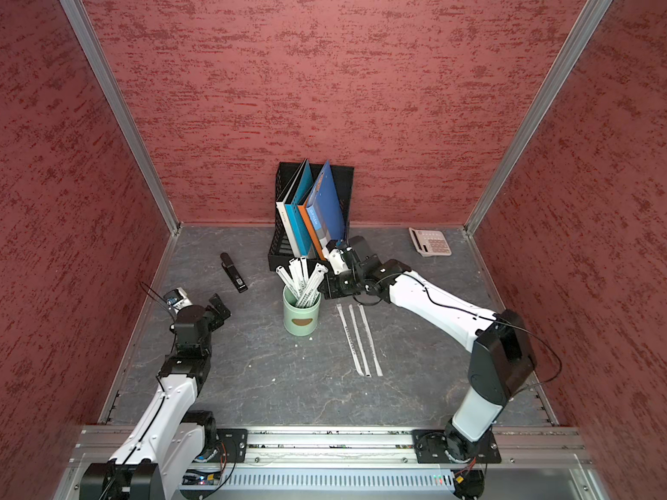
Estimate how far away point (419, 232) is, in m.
1.180
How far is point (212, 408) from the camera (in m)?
0.815
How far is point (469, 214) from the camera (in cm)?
122.2
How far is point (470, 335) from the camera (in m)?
0.482
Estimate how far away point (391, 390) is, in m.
0.845
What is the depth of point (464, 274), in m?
1.094
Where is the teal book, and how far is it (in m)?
(293, 212), 0.879 m
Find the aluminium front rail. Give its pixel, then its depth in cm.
(298, 449), 76.6 cm
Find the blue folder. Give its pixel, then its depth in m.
(327, 214), 1.018 m
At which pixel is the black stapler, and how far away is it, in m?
(227, 264), 1.065 m
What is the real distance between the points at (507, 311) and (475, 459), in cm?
46.9
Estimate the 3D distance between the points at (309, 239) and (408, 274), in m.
0.427
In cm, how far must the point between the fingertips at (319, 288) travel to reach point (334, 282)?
10.3
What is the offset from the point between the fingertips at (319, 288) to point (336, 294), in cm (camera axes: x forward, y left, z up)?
-9.5, -4.0, -0.3
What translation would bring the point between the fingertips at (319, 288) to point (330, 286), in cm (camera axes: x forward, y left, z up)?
-10.4, -2.5, 1.6
